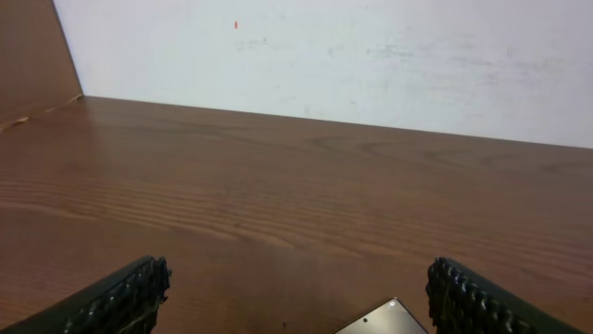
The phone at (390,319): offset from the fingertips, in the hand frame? 77mm right, 154mm down and 99mm forward.
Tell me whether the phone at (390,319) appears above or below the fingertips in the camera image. Below.
